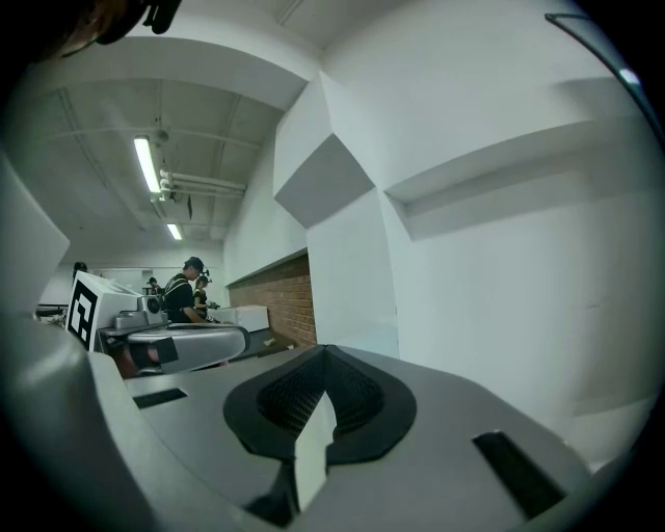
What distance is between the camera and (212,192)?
1.955 meters

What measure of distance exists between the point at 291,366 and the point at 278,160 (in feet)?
2.677

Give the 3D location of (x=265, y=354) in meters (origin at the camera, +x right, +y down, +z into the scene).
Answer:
(-0.476, 0.665, 1.023)

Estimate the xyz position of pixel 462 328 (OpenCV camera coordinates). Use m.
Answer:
(0.427, 0.204, 0.393)

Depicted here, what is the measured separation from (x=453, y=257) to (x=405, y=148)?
37.0 centimetres

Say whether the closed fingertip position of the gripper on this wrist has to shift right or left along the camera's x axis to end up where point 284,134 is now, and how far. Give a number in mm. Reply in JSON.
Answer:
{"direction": "left", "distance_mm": 216}

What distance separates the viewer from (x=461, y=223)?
400 mm

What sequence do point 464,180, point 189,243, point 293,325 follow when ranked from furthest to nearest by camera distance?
point 189,243
point 293,325
point 464,180

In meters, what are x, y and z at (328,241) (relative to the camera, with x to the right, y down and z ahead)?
(-0.004, -0.094, 0.613)

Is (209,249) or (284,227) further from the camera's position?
(209,249)

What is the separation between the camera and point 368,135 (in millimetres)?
476

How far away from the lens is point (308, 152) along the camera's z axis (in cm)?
44.9

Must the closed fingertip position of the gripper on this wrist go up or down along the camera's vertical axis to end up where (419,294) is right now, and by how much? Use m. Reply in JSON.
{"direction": "down", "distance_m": 0.048}

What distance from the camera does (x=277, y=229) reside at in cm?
114.2

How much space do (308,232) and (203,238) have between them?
5304 millimetres

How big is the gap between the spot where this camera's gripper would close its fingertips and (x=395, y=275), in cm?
36.0

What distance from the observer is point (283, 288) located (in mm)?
1393

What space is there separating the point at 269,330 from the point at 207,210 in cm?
323.1

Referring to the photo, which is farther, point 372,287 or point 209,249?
point 209,249

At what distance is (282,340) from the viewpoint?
127.0 cm

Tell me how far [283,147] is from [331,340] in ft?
2.922

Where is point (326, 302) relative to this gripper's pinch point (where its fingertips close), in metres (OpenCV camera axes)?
(-0.005, 0.100, 0.520)

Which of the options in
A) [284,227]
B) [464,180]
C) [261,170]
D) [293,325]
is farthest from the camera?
[261,170]

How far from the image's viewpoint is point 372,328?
45.6 centimetres

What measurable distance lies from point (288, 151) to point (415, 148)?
49.2cm

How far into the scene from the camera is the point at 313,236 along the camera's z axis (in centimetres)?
69.7

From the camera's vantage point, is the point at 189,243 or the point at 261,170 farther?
the point at 189,243
